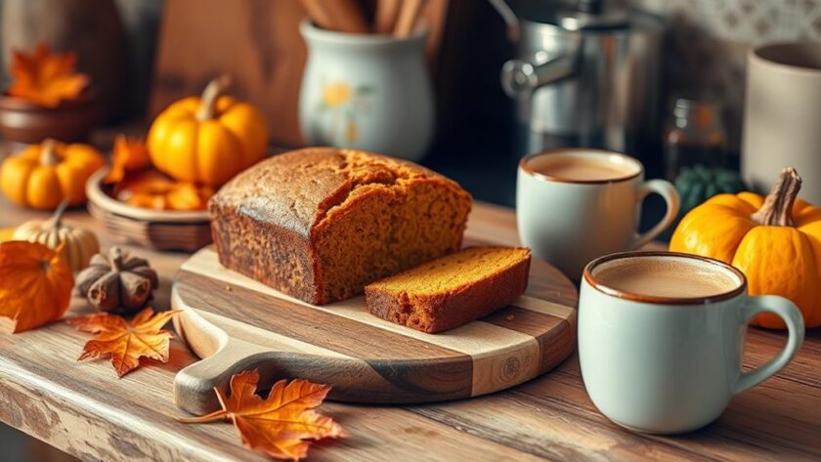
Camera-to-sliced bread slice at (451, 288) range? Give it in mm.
1029 mm.
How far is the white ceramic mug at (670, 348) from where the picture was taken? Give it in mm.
925 mm.
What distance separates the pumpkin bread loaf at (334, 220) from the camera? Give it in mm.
1061 mm.
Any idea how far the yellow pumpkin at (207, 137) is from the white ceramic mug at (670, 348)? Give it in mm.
468 mm.
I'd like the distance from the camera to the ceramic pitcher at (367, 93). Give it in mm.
1327 mm.
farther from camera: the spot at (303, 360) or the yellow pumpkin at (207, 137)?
The yellow pumpkin at (207, 137).
